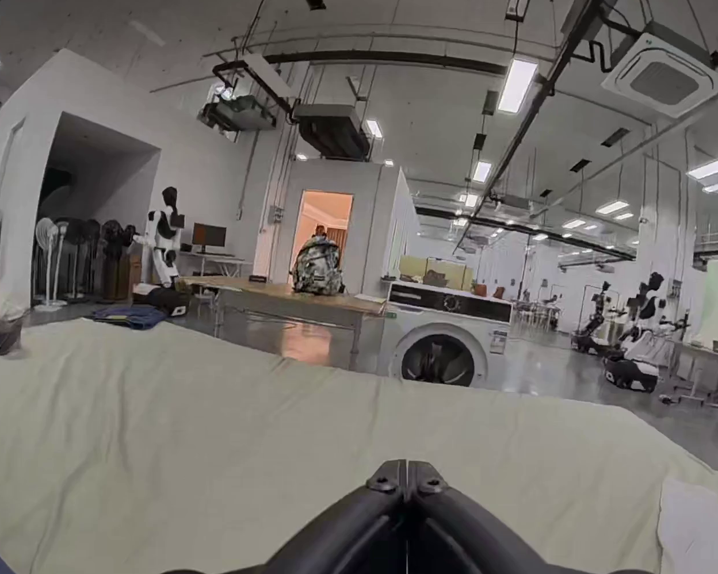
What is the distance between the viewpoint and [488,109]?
6545 mm

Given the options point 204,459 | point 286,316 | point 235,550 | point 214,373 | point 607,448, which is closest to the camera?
point 235,550

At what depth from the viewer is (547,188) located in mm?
7601

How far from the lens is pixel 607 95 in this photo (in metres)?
4.297

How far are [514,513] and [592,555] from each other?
135mm

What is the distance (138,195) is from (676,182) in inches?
385.81

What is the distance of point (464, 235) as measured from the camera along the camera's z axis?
294.58 inches

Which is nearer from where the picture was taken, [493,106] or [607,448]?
[607,448]

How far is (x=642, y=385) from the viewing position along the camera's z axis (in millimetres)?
2838

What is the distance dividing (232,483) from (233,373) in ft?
1.463

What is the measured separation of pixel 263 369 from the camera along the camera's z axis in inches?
34.44

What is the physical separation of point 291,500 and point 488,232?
7.846 metres

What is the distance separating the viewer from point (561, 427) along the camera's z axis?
0.653 metres

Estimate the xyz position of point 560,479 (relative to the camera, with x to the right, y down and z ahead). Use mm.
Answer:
(350, 338, 432)

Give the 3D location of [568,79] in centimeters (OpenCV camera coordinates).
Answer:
(361.9, -396.4, 440.1)

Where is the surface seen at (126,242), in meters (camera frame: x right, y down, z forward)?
(-3.234, -0.681, 3.836)

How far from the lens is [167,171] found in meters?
4.601

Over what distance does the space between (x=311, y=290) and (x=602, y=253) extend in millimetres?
7470

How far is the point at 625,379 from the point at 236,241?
267.59 inches

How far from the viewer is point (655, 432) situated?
0.601m

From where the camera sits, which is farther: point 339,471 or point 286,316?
point 286,316

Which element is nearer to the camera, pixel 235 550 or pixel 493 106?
pixel 235 550

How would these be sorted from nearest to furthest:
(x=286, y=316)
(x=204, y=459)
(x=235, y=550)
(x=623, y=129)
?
(x=235, y=550) → (x=204, y=459) → (x=286, y=316) → (x=623, y=129)
